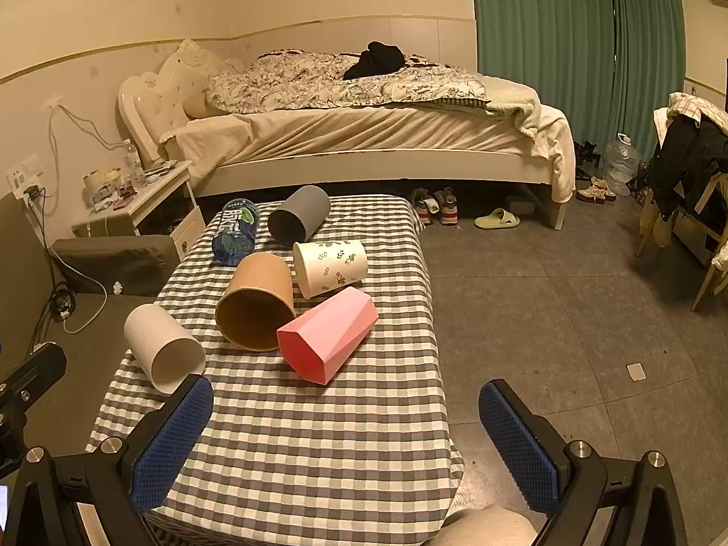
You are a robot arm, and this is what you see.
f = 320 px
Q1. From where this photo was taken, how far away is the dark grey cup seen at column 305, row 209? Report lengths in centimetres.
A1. 48.4 centimetres.

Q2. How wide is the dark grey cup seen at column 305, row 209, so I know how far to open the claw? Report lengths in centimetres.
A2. Maybe 6.7 centimetres.

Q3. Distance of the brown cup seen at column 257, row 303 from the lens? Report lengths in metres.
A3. It's roughly 0.396 metres from the lens.

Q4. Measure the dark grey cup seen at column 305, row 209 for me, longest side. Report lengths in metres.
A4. It measures roughly 0.117 metres.

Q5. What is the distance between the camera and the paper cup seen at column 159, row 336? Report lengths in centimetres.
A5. The paper cup seen at column 159, row 336 sits about 28.9 centimetres away.

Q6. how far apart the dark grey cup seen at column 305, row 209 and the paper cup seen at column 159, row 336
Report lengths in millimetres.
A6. approx 290 millimetres

